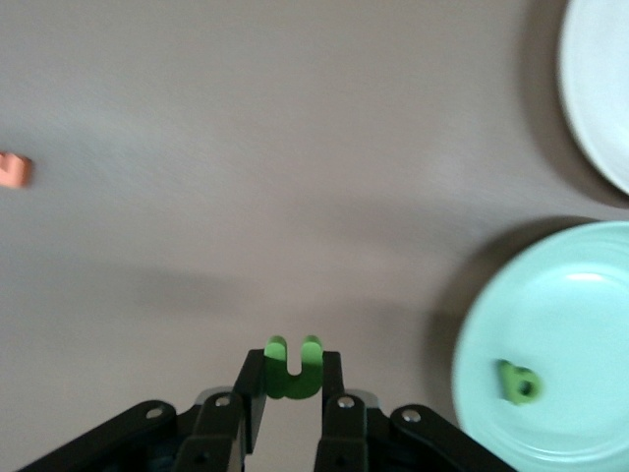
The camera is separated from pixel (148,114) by 9.5 in.
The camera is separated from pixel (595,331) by 10.6 in.
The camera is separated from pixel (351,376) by 10.7 in.
